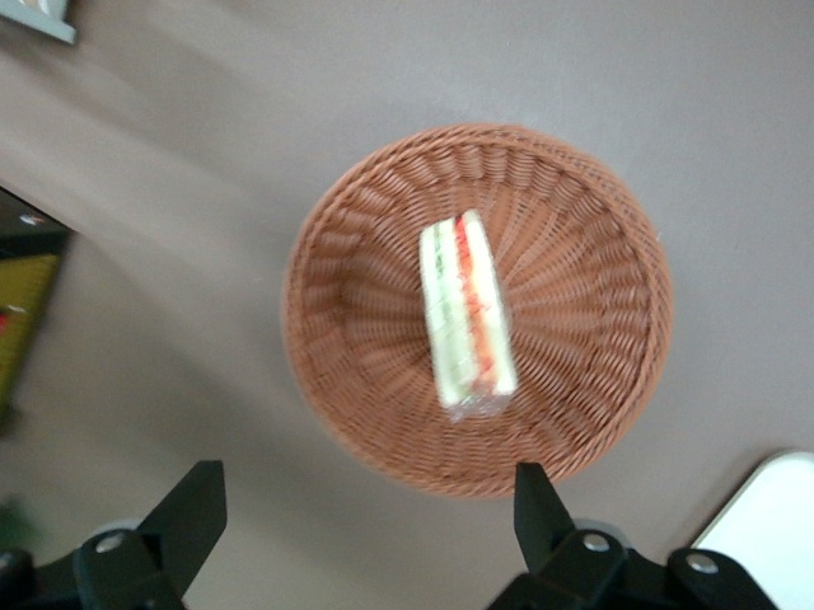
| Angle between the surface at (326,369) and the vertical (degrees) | 34 deg |
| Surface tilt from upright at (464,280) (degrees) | 48 deg |
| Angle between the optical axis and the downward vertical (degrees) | 14 deg |
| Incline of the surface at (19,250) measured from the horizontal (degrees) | 89 deg |
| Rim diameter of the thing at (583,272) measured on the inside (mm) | 274mm |
